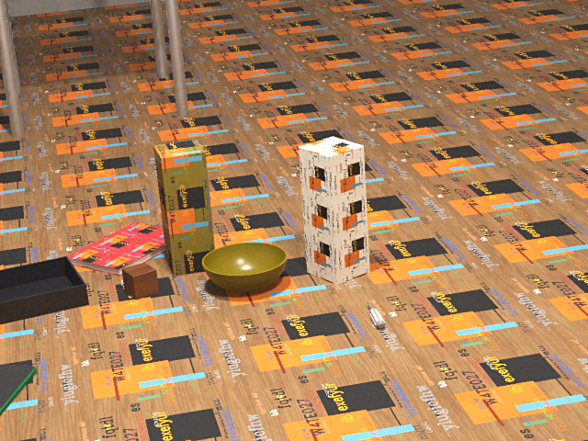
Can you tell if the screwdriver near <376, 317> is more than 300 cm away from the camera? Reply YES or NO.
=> NO
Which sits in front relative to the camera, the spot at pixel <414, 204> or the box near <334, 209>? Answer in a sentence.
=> Comparing how far the spot at pixel <414, 204> and the box near <334, 209> are from the camera, the nearer is the box near <334, 209>.
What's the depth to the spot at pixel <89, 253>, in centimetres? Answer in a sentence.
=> The depth of the spot at pixel <89, 253> is 213 cm.
